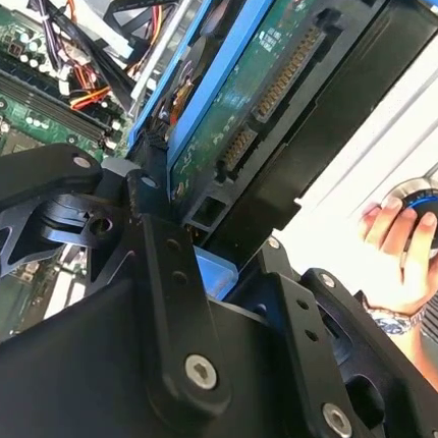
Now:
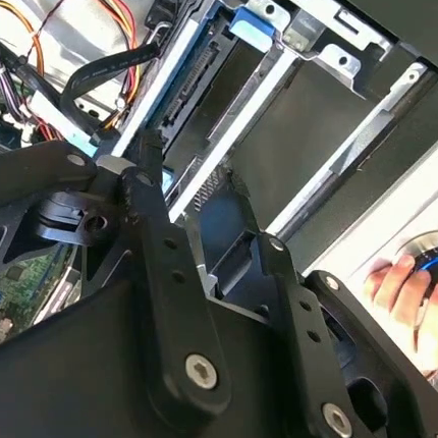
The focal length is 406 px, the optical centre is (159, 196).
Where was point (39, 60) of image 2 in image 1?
[72, 15]
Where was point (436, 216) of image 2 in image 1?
[418, 163]
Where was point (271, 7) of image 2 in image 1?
out of view
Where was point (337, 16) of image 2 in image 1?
out of view
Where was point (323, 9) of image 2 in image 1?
out of view
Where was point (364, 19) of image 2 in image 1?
out of view
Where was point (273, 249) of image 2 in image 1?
on the gripper
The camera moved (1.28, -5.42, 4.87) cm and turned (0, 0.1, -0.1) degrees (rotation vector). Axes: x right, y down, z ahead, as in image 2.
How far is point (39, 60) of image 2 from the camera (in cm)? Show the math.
Same point in image 1: (72, 15)
Lens distortion: small
Corrected for the turn = (72, 15) rotated by (0, -0.1, 0.1) degrees = (72, 15)
Disparity in y = 15 - 60 = -45 px
Pixels from centre = 15 - 196 = -181 px
Depth = (focal length · move down - pixels from centre · move ahead) / disparity = (406 · (-5.42) - (-181) · 4.87) / (-45) = (-2200.52 - (-881.47)) / (-45) = -1319.05 / (-45) = 29.3 cm
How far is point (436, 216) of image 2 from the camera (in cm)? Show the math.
Same point in image 1: (418, 163)
Lens distortion: small
Corrected for the turn = (418, 163) rotated by (0, -0.1, 0.1) degrees = (417, 163)
Disparity in y = 163 - 216 = -53 px
Pixels from centre = 163 - 196 = -33 px
Depth = (focal length · move down - pixels from centre · move ahead) / disparity = (406 · (-5.42) - (-33) · 4.87) / (-53) = (-2200.52 - (-160.71)) / (-53) = -2039.81 / (-53) = 38.5 cm
